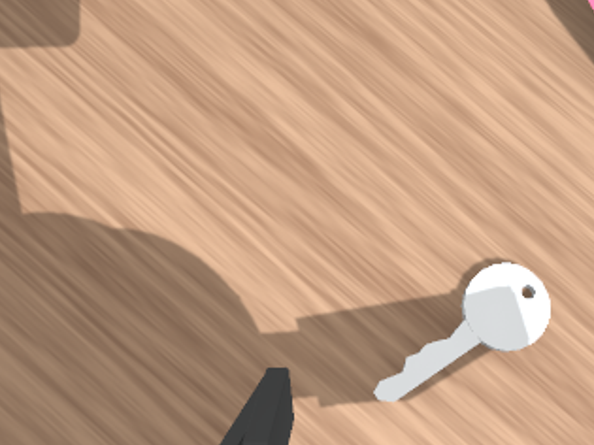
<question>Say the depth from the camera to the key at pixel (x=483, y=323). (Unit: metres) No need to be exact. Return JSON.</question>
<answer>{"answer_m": 0.16}</answer>
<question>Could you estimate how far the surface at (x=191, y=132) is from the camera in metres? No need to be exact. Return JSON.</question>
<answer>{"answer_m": 0.19}</answer>
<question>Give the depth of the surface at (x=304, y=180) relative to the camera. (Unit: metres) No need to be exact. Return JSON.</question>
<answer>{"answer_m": 0.18}</answer>
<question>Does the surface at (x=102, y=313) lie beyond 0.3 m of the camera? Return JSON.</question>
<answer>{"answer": false}</answer>
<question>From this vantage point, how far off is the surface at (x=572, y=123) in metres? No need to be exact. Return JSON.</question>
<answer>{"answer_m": 0.18}</answer>
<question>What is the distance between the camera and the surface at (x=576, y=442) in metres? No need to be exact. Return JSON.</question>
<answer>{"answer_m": 0.16}</answer>
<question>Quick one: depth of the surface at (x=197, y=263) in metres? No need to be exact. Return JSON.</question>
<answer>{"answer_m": 0.18}</answer>
